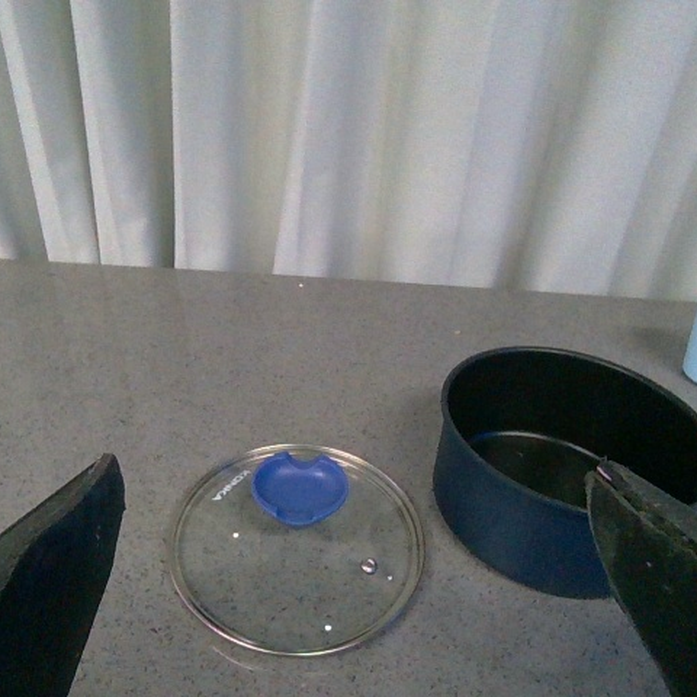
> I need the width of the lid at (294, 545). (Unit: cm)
17.1 cm
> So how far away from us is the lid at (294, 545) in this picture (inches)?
15.1 in
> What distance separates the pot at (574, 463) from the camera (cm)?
45.5 cm
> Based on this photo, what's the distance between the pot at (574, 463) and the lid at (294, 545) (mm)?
235 mm
